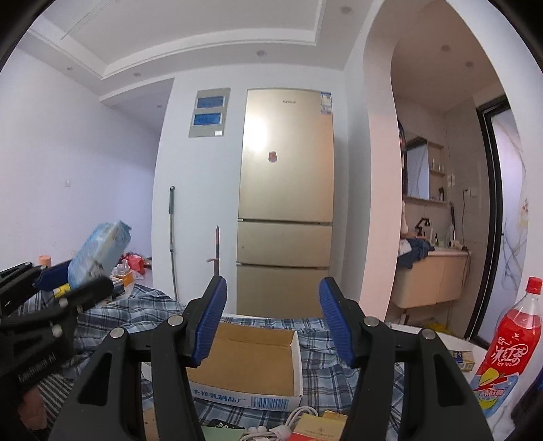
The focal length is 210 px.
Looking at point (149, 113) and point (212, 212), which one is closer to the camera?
point (212, 212)

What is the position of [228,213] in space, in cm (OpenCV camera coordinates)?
(-33.8, -10.7, 165.4)

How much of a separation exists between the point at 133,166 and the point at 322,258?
3.182 metres

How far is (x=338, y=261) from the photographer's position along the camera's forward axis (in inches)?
64.95

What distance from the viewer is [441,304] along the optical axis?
4.847ft

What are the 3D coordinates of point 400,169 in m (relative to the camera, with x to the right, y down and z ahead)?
(0.848, -0.371, 1.139)

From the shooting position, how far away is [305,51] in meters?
1.347

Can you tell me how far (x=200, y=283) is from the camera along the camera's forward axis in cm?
169.8

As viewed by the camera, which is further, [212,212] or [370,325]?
[212,212]

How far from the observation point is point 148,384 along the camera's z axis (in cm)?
20.8

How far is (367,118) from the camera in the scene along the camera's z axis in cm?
116.0

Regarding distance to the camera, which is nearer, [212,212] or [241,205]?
[241,205]

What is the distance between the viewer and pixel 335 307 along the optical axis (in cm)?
8.6

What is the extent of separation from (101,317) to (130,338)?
38.5 cm

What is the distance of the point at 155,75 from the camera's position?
157.5 cm

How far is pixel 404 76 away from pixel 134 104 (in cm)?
325.0

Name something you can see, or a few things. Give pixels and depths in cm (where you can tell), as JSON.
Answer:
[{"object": "red iced-tea bottle", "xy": [509, 349]}, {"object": "white cable", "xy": [272, 431]}, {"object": "blue plaid cloth", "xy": [136, 305], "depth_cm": 40.5}]

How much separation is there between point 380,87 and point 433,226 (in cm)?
132.5
